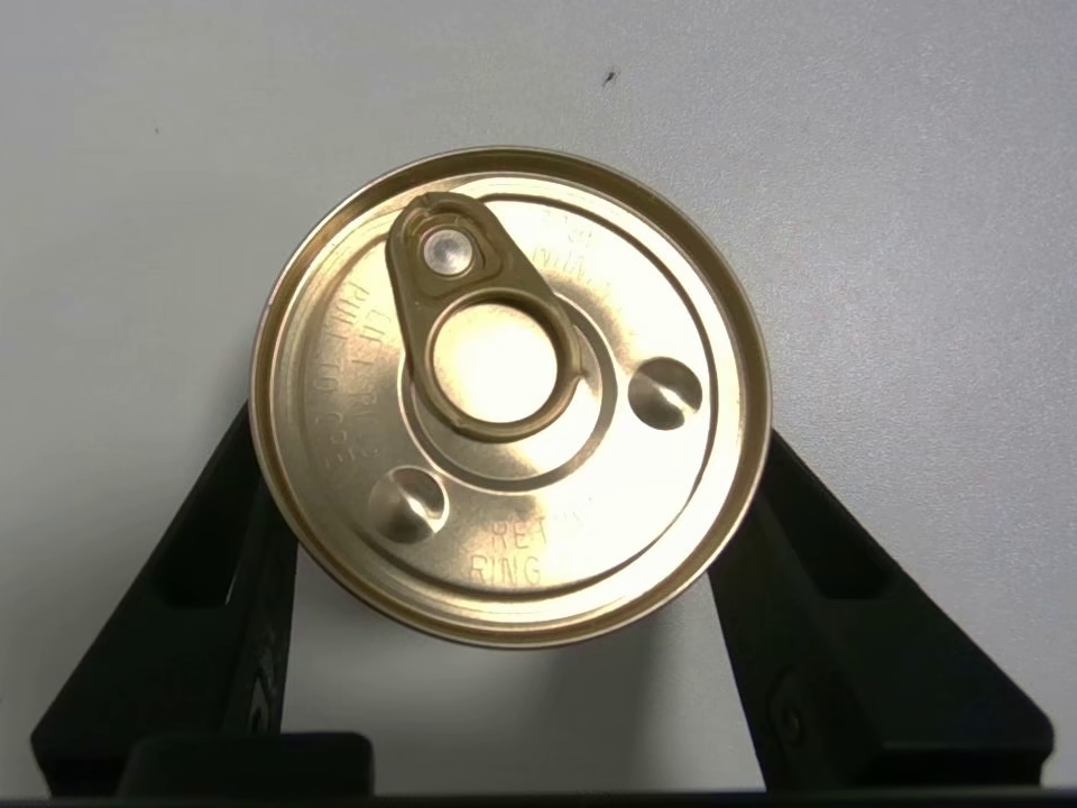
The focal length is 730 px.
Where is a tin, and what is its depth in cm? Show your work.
Position in the image: (509, 394)
Endpoints: (250, 397), (770, 397)
Span in the image = 770 - 250 = 520 px
Physical span ≈ 6.8 cm
Distance from the camera = focal length * physical span / span in the image = 730 * 6.8 / 520 = 9.5 cm
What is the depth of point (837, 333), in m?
0.129
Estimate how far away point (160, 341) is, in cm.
14.0
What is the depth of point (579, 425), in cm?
9.3
